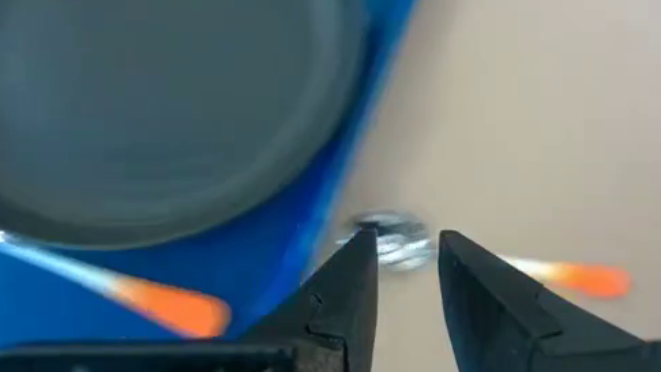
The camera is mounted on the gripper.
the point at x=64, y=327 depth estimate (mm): 247
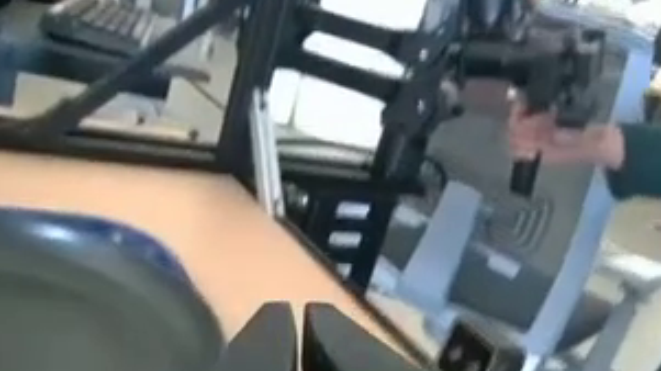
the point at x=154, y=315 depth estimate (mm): 440
